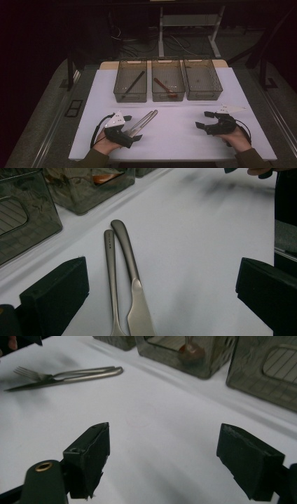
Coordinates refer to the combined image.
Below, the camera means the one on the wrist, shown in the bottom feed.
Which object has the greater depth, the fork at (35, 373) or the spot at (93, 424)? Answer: My answer is the fork at (35, 373).
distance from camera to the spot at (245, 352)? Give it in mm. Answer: Looks like 155 mm.
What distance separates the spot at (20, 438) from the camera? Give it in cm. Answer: Close to 20.9 cm.
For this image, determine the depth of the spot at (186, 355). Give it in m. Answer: The camera is 0.205 m from the spot at (186, 355).
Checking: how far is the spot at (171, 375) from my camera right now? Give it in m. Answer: The depth is 0.229 m.
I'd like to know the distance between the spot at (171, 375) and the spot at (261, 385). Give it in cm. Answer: I'd say 11.4 cm.
